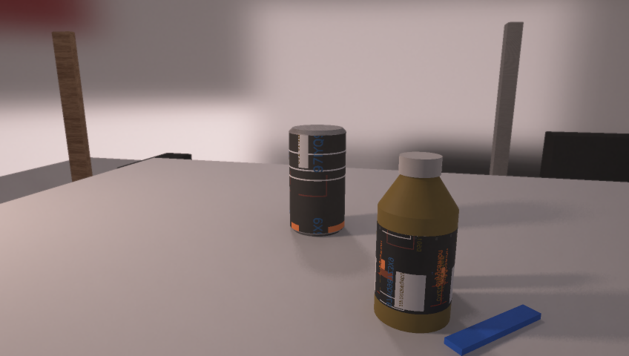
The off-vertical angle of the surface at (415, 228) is 0 deg.
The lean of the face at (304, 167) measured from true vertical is 0 deg.
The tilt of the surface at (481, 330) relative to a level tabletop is 0 deg.
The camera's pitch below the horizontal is 13 deg.
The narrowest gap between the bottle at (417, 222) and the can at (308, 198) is 139 mm.
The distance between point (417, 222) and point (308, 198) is 203 mm.
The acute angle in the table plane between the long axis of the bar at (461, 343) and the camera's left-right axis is 30 deg.
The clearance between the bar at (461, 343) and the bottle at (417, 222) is 13 mm.
